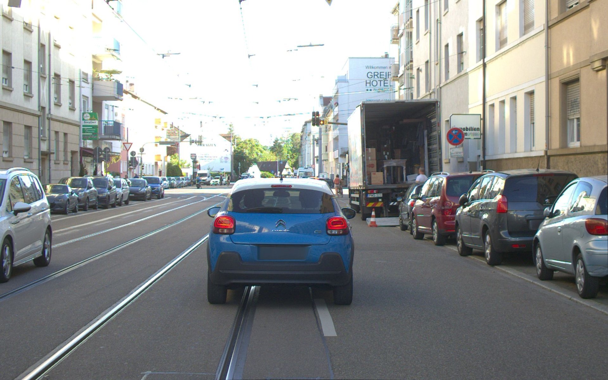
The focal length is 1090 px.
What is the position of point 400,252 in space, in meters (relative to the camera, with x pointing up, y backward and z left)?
(-1.30, -21.50, -1.95)

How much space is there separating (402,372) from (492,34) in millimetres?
33924

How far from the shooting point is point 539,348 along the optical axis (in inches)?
378

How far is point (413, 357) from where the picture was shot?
917 cm

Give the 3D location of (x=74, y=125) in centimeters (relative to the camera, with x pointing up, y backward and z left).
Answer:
(349, -6302, 1320)

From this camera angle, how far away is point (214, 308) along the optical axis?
12.3m

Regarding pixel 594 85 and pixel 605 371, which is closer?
pixel 605 371

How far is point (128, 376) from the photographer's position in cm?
808

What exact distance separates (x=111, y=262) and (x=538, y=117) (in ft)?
58.6

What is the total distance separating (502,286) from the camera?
1511cm

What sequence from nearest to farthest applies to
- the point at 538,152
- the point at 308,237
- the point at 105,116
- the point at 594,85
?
the point at 308,237 → the point at 594,85 → the point at 538,152 → the point at 105,116

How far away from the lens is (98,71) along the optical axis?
71.4 meters

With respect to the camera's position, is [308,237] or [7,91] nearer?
[308,237]

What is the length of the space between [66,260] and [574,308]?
31.9 ft

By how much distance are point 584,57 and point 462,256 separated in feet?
29.3

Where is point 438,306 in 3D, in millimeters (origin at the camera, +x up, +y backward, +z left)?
(-1391, -12599, -1587)

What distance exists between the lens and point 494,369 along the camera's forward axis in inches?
339

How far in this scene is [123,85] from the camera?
72.5 m

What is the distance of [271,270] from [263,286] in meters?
0.21

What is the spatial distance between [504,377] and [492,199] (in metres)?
11.1

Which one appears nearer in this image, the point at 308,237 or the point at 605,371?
the point at 605,371

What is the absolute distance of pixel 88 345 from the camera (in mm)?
9716

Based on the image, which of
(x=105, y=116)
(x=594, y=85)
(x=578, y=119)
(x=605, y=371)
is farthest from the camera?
(x=105, y=116)
